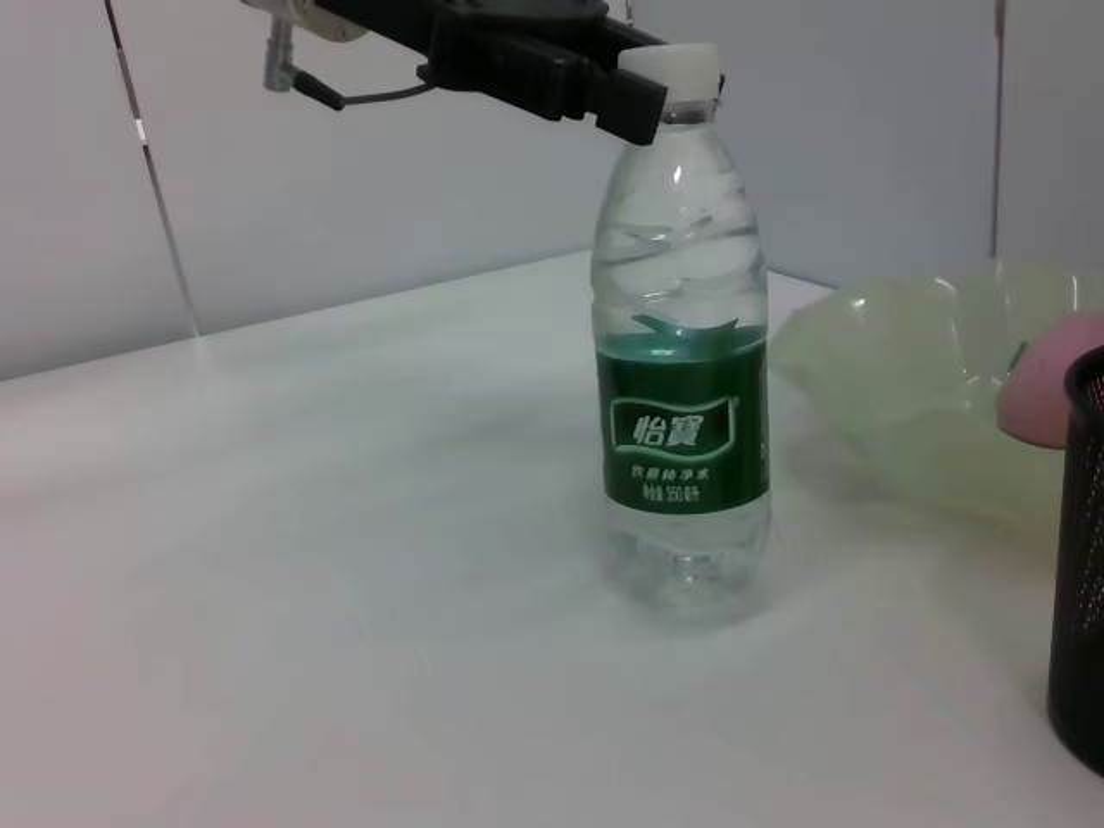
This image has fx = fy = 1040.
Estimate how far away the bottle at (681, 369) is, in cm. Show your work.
Actual span ~ 19.9 cm
Edges: (670, 45), (691, 614)
Span in pixels = sqrt((691 - 670)**2 + (614 - 45)**2) = 569 px
Depth = focal length * actual span / span in pixels = 1040 * 19.9 / 569 = 36.4 cm
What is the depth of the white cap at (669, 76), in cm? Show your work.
Actual span ~ 1.8 cm
Edges: (668, 45), (671, 103)
Span in pixels = sqrt((671 - 668)**2 + (103 - 45)**2) = 58 px
Depth = focal length * actual span / span in pixels = 1040 * 1.8 / 58 = 32.3 cm
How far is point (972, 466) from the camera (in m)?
0.40
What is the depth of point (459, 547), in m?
0.45
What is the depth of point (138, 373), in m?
0.74
